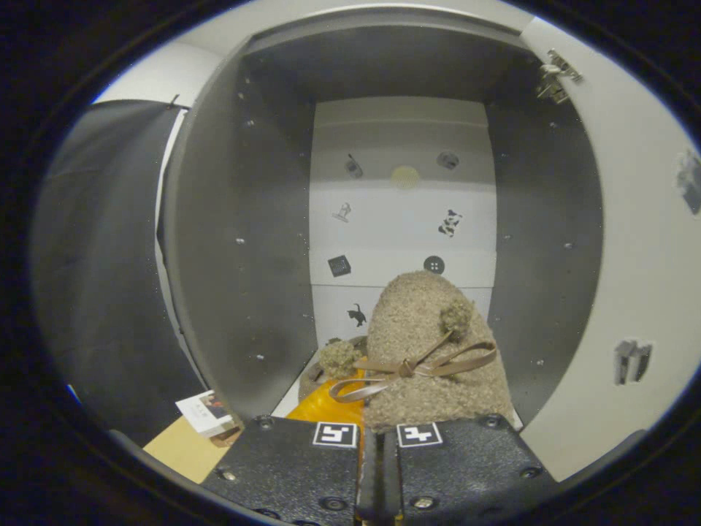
farther-by point <337, 213> vs point <215, 126>: 0.252 m
depth at point <239, 115>: 0.205 m
distance from camera to point <480, 288>: 0.388 m
